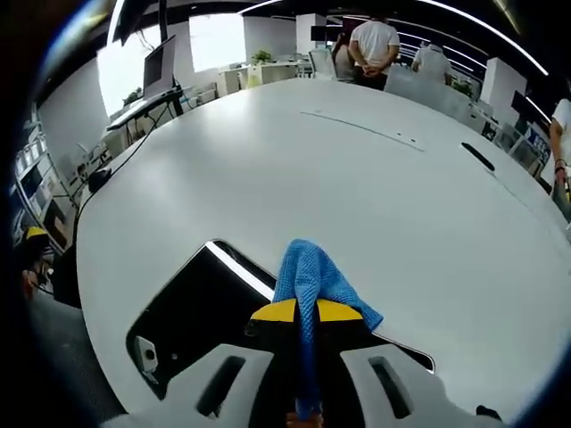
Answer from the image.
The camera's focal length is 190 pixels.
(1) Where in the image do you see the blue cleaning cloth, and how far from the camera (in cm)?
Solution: <308, 276>, 11.4 cm
